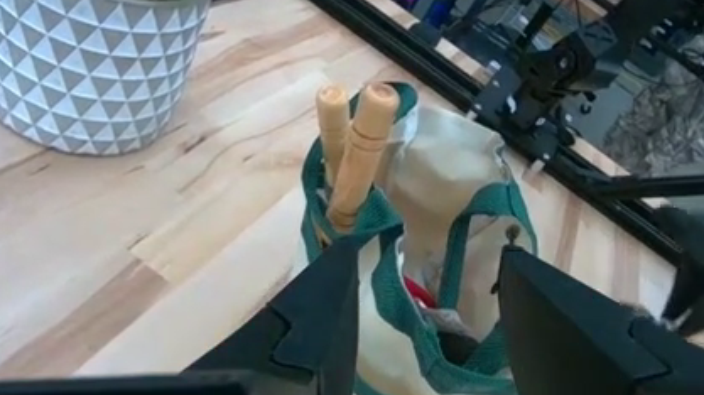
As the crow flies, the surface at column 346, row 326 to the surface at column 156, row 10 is 30.0 cm.
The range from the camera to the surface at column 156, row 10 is 32.9 cm.
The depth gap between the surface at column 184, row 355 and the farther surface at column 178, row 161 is 10.4 cm.
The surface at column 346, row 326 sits 8.5 cm from the camera.
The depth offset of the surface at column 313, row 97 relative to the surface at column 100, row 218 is 21.5 cm.
